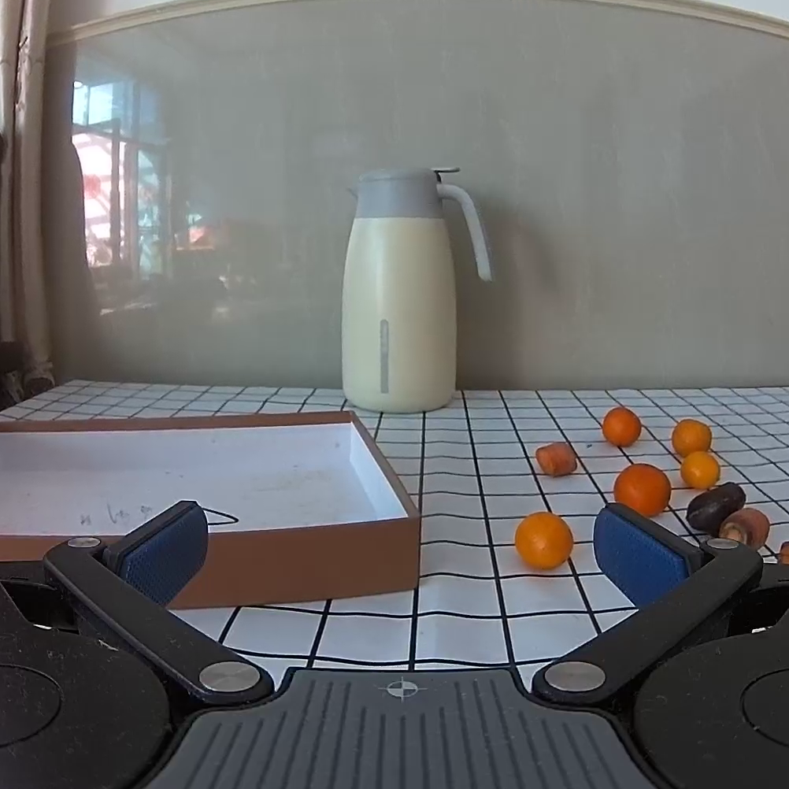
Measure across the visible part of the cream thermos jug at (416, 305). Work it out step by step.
Actual size ≈ 27.0 cm
Edges: (414, 410), (420, 169)
Size in pixels = sqrt((420 - 414)^2 + (410 - 169)^2) = 241 px
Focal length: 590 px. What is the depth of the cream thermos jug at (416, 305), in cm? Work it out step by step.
Depth = focal length * actual size / size in pixels = 590 * 27.0 / 241 = 66.1 cm
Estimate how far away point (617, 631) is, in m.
0.07
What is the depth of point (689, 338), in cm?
77.4
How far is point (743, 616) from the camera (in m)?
0.08
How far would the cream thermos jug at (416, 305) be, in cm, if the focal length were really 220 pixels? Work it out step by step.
Depth = focal length * actual size / size in pixels = 220 * 27.0 / 241 = 24.6 cm
